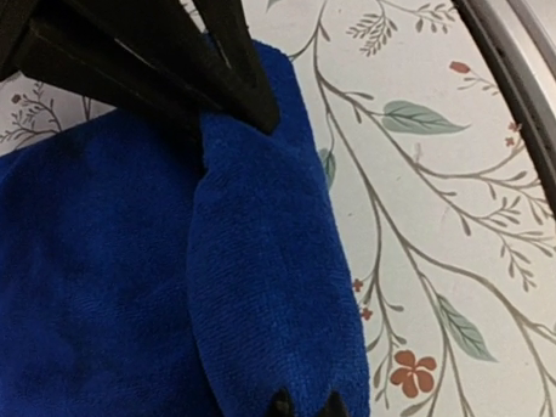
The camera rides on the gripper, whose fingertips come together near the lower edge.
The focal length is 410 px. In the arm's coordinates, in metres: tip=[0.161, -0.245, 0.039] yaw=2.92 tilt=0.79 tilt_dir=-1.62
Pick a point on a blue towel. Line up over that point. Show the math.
Blue towel: at (131, 288)
Going straight down, the gripper lands at: (325, 390)
Gap right in the picture ~ -0.071 m
Gap up in the picture ~ 0.033 m
Picture right, in the arm's axes = (cos(yaw), sin(yaw)) = (cos(2.92), sin(2.92)) = (-0.976, 0.220)
Picture up, in the arm's axes = (-sin(yaw), cos(yaw)) = (-0.220, -0.976)
Move = gap right * picture right + gap up * picture up = -0.071 * (-0.976, 0.220) + 0.033 * (-0.220, -0.976) = (0.062, -0.048) m
Goal = tip + move = (0.161, -0.245) + (0.062, -0.048) = (0.223, -0.293) m
Distance to move = sqrt(0.062**2 + (-0.048)**2) = 0.078 m
Lined up already (within 0.02 m)? 0.078 >= 0.02, so no
